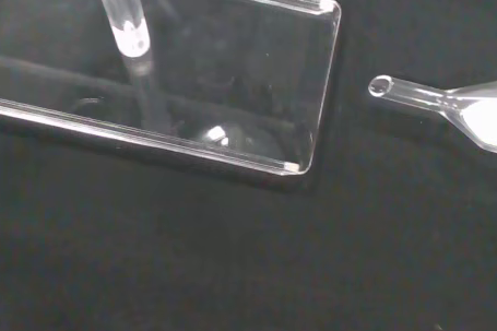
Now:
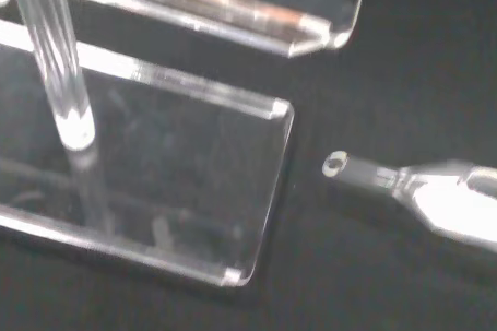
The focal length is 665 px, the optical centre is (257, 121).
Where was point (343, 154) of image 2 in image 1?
[388, 78]
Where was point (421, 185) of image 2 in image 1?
[469, 104]
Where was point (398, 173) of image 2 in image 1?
[445, 93]
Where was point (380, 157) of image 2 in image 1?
[426, 77]
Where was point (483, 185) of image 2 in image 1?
out of view
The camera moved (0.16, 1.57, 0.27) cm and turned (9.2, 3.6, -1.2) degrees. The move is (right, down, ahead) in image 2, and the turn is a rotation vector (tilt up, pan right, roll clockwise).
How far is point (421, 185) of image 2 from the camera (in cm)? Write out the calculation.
Match in image 1: (469, 104)
Lens distortion: small
Without the rotation = (469, 104) rotated by (-9.2, -3.6, 1.2) degrees = (425, 215)
Parallax in y = 215 − 185 = 30 px
Pixels from centre = 215 − 121 = 94 px
Depth = (focal length × move down − pixels from centre × move ahead) ÷ parallax = (665 × 1.57 − 94 × 0.27) ÷ 30 = (1044.05 − 25.38) ÷ 30 = 1018.67 ÷ 30 = 34.0 cm
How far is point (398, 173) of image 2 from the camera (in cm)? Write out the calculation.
Match in image 1: (445, 93)
Lens distortion: small
Without the rotation = (445, 93) rotated by (-9.2, -3.6, 1.2) degrees = (401, 203)
Parallax in y = 203 − 173 = 30 px
Pixels from centre = 203 − 121 = 82 px
Depth = (focal length × move down − pixels from centre × move ahead) ÷ parallax = (665 × 1.57 − 82 × 0.27) ÷ 30 = (1044.05 − 22.14) ÷ 30 = 1021.91 ÷ 30 = 34.1 cm
